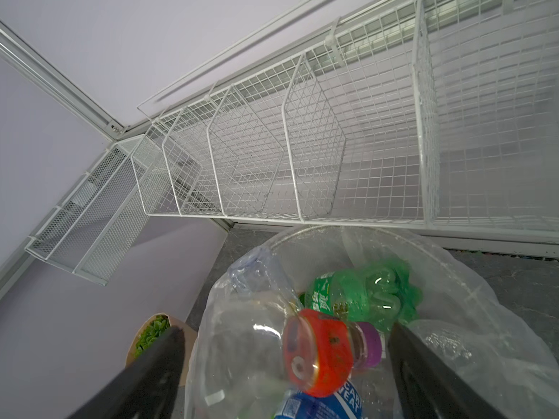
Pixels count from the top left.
Do you think point (146, 34) or point (49, 372) is closer to the camera?
Point (146, 34)
i need the depth for point (368, 22)
21 cm
Report the depth value at point (15, 255).
46 cm
Tell me the distance between the camera and point (147, 91).
43 cm
From this vantage point, how far off is point (265, 398)?
24 cm
What's the z-distance of point (177, 341) from the camera?
9 cm
